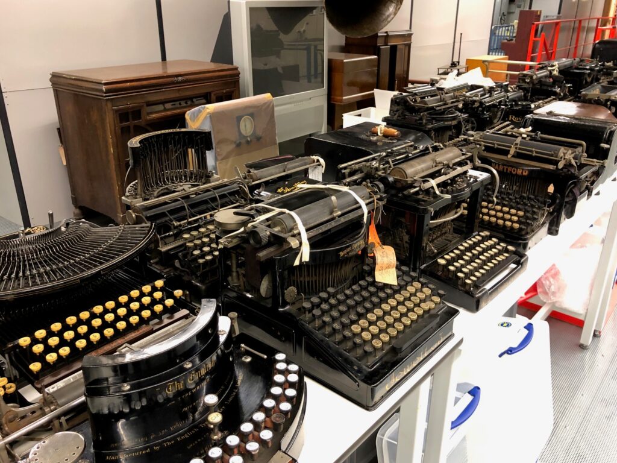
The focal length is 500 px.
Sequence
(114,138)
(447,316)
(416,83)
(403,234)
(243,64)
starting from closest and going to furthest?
(447,316) → (403,234) → (114,138) → (243,64) → (416,83)

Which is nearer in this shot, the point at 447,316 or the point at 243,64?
the point at 447,316

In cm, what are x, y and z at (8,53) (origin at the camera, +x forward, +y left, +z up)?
(316, 191, 113)

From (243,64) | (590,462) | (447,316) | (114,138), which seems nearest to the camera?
(447,316)

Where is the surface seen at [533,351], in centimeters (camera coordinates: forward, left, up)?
(212, -96, -51)

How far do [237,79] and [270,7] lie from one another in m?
0.64

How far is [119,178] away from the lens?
3082 millimetres

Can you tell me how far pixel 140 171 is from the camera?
1756 millimetres

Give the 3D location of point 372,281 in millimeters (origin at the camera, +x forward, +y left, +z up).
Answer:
(1537, -197, -154)

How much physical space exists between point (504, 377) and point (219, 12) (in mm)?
3678

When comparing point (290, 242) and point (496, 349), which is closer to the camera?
point (290, 242)

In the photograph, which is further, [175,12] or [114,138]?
[175,12]

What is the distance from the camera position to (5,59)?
316 centimetres

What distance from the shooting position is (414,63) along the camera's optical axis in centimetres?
673

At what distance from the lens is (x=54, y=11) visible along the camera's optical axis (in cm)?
332

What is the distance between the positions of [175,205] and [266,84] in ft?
8.36

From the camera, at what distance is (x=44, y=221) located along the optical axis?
3678mm

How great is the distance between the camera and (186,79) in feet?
10.8

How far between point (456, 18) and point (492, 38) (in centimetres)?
167

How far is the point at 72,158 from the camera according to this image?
3361 mm

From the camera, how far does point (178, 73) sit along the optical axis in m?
3.25

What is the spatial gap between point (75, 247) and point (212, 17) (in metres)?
3.42

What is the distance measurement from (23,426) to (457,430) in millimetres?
1469
